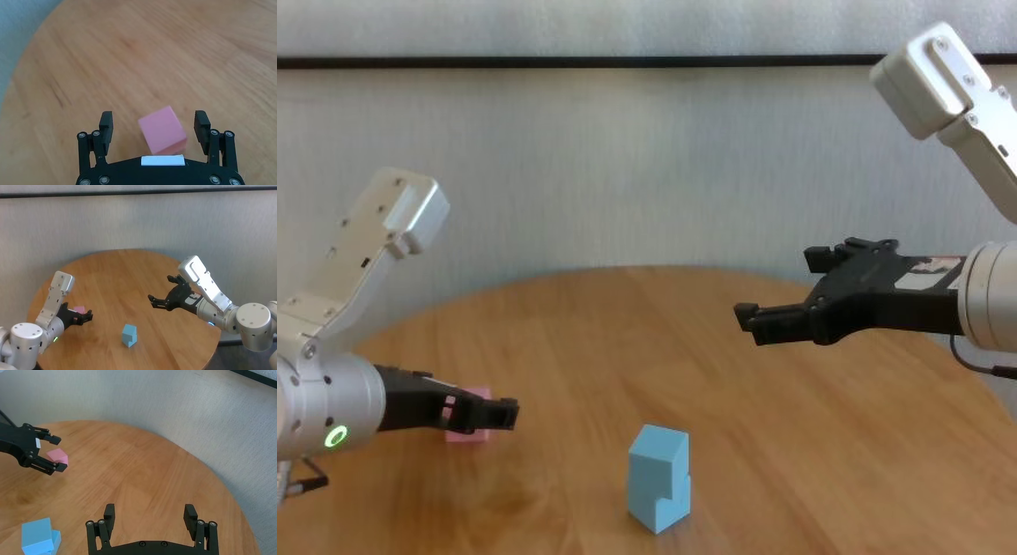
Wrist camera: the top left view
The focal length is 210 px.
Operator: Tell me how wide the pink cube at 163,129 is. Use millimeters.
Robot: 30 mm
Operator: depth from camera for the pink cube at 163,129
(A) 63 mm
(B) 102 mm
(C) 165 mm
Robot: C
